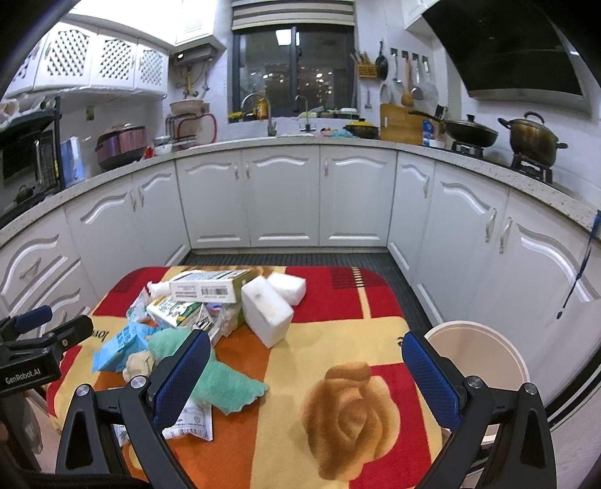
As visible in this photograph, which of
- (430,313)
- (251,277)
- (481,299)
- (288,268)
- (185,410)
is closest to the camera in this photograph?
(185,410)

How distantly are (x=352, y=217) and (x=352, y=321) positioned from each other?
1.190 m

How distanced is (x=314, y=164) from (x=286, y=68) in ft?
3.632

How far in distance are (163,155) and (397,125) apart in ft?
4.922

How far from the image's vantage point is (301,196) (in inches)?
53.16

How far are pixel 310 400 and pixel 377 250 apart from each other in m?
1.436

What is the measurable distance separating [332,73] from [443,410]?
2.164 meters

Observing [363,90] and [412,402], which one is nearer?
[412,402]

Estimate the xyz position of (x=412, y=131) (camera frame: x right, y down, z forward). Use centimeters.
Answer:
(75.2, -92.7, 125.7)

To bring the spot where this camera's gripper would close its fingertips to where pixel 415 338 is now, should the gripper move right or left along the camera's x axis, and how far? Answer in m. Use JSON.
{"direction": "right", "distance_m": 0.052}

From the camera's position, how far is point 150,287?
0.971ft

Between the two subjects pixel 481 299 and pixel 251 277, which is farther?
pixel 481 299

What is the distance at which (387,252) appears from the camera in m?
1.529

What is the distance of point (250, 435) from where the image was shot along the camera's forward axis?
0.184 metres

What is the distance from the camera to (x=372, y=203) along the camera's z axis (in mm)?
1362

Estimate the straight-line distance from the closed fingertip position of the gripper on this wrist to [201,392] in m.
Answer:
0.149

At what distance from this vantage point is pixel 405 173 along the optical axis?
111.5 cm

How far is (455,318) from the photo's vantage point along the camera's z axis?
71.3 cm

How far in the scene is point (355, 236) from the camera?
4.888ft

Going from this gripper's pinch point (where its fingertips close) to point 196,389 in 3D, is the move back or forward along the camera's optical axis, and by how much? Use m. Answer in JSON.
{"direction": "forward", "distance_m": 0.062}

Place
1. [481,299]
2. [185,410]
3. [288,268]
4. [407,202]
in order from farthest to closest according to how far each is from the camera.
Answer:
1. [407,202]
2. [481,299]
3. [288,268]
4. [185,410]

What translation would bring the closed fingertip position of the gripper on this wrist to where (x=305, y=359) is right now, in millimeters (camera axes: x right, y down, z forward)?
(3, 77, 141)

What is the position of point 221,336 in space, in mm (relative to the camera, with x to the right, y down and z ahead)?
(-111, 95, 298)

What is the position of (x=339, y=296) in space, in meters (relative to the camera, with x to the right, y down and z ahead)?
(0.060, 0.048, 0.371)

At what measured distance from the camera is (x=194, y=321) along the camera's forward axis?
254 millimetres

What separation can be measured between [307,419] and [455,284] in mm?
776

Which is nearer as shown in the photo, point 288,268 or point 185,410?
point 185,410
